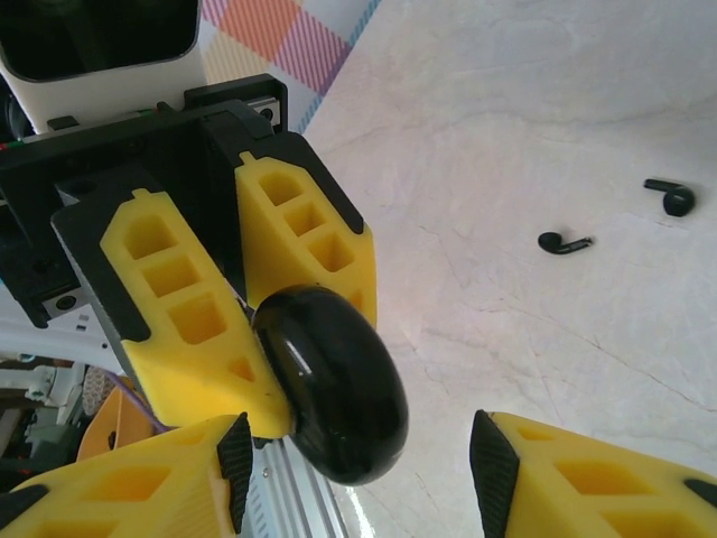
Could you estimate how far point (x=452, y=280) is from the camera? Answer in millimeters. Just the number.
364

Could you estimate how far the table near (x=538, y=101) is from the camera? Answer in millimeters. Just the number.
350

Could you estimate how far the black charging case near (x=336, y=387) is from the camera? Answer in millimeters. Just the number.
87

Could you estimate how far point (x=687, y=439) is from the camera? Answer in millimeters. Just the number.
217

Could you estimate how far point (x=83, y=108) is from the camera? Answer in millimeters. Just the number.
121

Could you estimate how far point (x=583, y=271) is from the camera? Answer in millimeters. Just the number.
283

